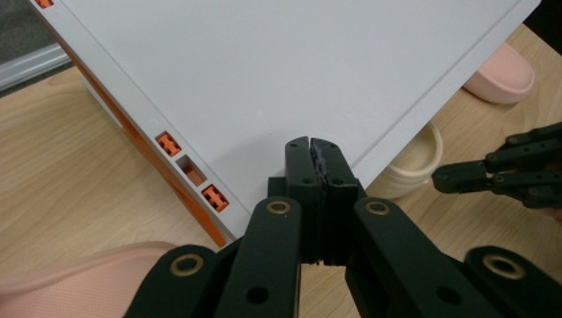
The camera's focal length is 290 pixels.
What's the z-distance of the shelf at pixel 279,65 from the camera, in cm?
12.8 cm

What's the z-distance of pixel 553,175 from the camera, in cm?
21.1 cm

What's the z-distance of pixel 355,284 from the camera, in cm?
7.6 cm

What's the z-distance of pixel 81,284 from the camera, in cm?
20.8 cm

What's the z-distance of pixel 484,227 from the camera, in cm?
30.8 cm

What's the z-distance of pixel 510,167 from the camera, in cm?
24.0 cm

